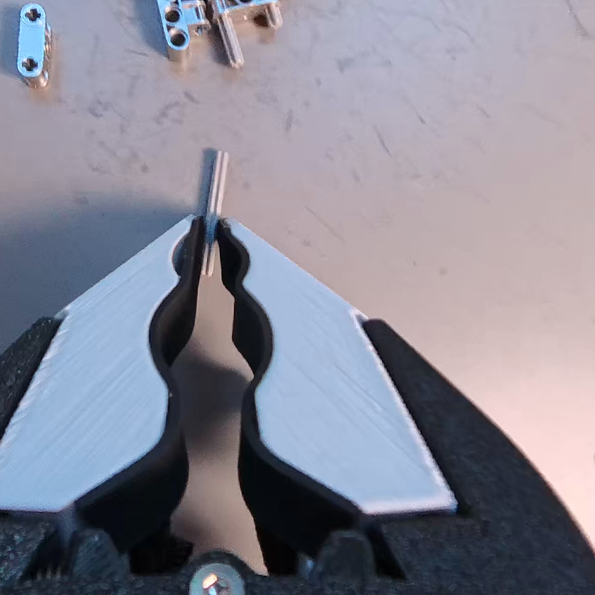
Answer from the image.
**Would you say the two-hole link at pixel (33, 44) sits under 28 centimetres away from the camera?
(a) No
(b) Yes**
b

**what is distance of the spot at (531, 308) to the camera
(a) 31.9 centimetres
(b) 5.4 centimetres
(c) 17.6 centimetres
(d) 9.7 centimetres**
c

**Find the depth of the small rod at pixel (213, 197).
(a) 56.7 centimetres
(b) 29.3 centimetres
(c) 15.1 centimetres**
c

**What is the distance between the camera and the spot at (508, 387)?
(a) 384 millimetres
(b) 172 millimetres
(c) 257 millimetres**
b

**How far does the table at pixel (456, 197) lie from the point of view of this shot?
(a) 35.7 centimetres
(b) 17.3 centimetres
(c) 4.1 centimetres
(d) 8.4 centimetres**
b

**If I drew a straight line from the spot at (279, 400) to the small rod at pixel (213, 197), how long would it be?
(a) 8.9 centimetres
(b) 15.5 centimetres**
a

